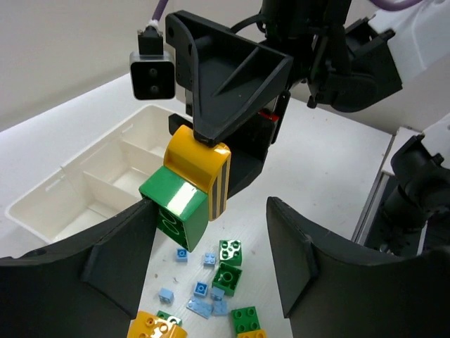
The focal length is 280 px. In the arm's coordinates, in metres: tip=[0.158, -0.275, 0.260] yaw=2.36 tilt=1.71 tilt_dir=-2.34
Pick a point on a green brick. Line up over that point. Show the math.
Green brick: pixel (183, 215)
Where the gripper would land: (215, 203)
Gap right in the picture ~ -0.015 m
Gap up in the picture ~ -0.015 m
Picture right, in the arm's axes = (cos(yaw), sin(yaw)) = (cos(2.36), sin(2.36)) = (-0.710, 0.704)
Picture up, in the arm's axes = (-sin(yaw), cos(yaw)) = (-0.704, -0.710)
Move = gap right * picture right + gap up * picture up = -0.015 * (-0.710, 0.704) + (-0.015) * (-0.704, -0.710) = (0.021, 0.000) m
Target = tip + move = (0.158, -0.275) + (0.021, 0.000) = (0.179, -0.275) m
Length of the move = sqrt(0.021**2 + 0.000**2) = 0.021 m
Lined up before the move (within 0.02 m)? 0.021 >= 0.02, so no
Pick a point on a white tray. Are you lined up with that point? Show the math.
White tray: pixel (95, 186)
Where the gripper would land: (215, 203)
Gap right in the picture ~ -0.191 m
Gap up in the picture ~ 0.199 m
Picture right, in the arm's axes = (cos(yaw), sin(yaw)) = (cos(2.36), sin(2.36)) = (-0.710, 0.704)
Picture up, in the arm's axes = (-sin(yaw), cos(yaw)) = (-0.704, -0.710)
Move = gap right * picture right + gap up * picture up = -0.191 * (-0.710, 0.704) + 0.199 * (-0.704, -0.710) = (-0.004, -0.276) m
Target = tip + move = (0.158, -0.275) + (-0.004, -0.276) = (0.154, -0.551) m
Length of the move = sqrt((-0.004)**2 + (-0.276)**2) = 0.276 m
Lined up (within 0.02 m)? 0.276 >= 0.02, so no
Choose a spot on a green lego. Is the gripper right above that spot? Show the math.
Green lego: pixel (227, 276)
Where the gripper would land: (215, 203)
Gap right in the picture ~ 0.014 m
Gap up in the picture ~ 0.076 m (measured in the arm's xy plane; from this camera angle, the point appears below the landing spot)
Picture right, in the arm's axes = (cos(yaw), sin(yaw)) = (cos(2.36), sin(2.36)) = (-0.710, 0.704)
Picture up, in the arm's axes = (-sin(yaw), cos(yaw)) = (-0.704, -0.710)
Move = gap right * picture right + gap up * picture up = 0.014 * (-0.710, 0.704) + 0.076 * (-0.704, -0.710) = (-0.063, -0.044) m
Target = tip + move = (0.158, -0.275) + (-0.063, -0.044) = (0.095, -0.319) m
Length of the move = sqrt((-0.063)**2 + (-0.044)**2) = 0.077 m
Lined up (within 0.02 m)? 0.077 >= 0.02, so no
